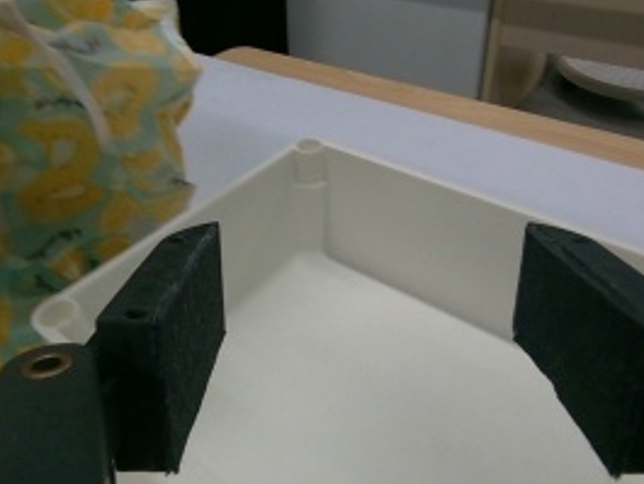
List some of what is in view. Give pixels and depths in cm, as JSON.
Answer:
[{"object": "bare tray", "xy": [394, 409], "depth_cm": 27.1}]

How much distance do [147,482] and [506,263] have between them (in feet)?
0.690

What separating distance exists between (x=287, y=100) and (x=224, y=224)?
0.310m

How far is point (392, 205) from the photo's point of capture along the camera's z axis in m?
0.316

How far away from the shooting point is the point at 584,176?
43.1 cm

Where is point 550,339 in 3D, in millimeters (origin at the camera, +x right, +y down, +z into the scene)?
(41, 18, 95)

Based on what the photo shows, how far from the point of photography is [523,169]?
443mm

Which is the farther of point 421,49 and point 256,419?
point 421,49

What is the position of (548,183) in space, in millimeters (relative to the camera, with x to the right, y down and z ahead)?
(183, -48, 425)

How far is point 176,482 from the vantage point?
24.5 centimetres

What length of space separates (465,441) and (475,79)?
1.466m

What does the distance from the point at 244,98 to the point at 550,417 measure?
1.459ft

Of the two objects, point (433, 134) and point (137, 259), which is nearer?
point (137, 259)

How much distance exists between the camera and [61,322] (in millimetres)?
228

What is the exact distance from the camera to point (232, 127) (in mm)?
524

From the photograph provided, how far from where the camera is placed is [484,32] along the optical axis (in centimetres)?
145.6

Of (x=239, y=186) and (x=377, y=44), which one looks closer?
(x=239, y=186)

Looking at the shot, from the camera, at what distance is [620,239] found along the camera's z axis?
36.9cm
